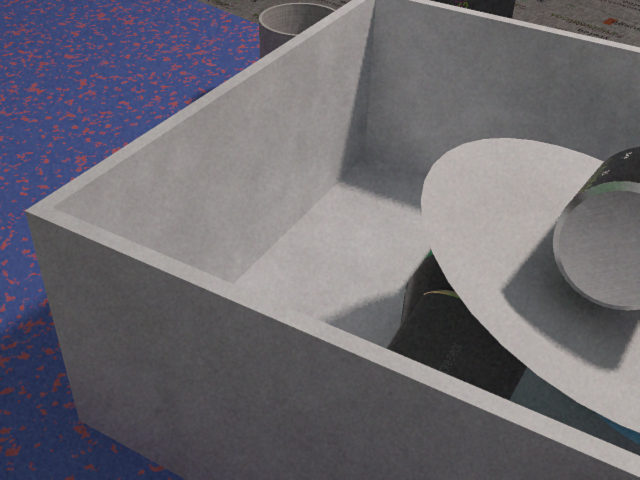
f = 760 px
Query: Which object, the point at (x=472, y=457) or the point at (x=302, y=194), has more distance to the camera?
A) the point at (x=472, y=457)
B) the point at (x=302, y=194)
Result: B
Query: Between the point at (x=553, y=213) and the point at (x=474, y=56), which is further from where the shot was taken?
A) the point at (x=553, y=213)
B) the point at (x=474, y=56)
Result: B
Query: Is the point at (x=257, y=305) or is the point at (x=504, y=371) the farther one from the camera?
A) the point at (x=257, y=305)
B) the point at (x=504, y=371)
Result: B
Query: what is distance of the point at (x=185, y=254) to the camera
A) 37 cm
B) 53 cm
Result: B
